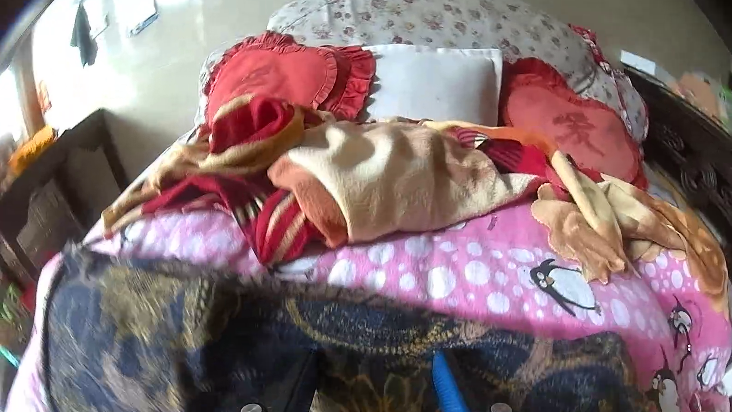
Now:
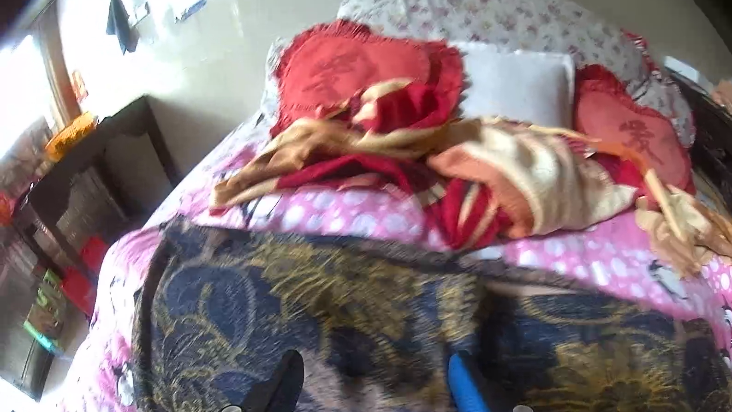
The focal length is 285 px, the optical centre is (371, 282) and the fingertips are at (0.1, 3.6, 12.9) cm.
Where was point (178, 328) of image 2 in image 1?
[59, 335]
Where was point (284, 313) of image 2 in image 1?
[101, 322]
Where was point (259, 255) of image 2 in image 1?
[105, 275]
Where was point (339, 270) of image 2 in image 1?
[136, 284]
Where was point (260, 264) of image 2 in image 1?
[103, 283]
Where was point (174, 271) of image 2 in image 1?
[62, 289]
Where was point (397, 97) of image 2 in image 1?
[235, 113]
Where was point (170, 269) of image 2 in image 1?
[60, 287]
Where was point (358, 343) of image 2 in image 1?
[135, 347]
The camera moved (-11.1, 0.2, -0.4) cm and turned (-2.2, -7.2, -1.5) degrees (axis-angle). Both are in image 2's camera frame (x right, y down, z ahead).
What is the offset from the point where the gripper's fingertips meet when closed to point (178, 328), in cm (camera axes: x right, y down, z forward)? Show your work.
In image 1: (59, 335)
Lens distortion: too large to triangulate
Depth ≈ 15.4 cm
Right of the camera ≈ -12.7 cm
Down from the camera ≈ 3.0 cm
Offset = (right, down, depth) - fingertips = (-12.7, 3.0, 15.4) - (0.1, 3.6, 12.9) = (-12.8, -0.6, 2.5) cm
If I closed now, would that point be between the fingertips? no
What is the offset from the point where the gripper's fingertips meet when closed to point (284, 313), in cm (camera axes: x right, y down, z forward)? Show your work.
In image 1: (101, 322)
Lens distortion: too large to triangulate
Depth ≈ 14.4 cm
Right of the camera ≈ -4.6 cm
Down from the camera ≈ 1.6 cm
Offset = (right, down, depth) - fingertips = (-4.6, 1.6, 14.4) - (0.1, 3.6, 12.9) = (-4.7, -2.0, 1.5) cm
If I closed now, would that point be between the fingertips? no
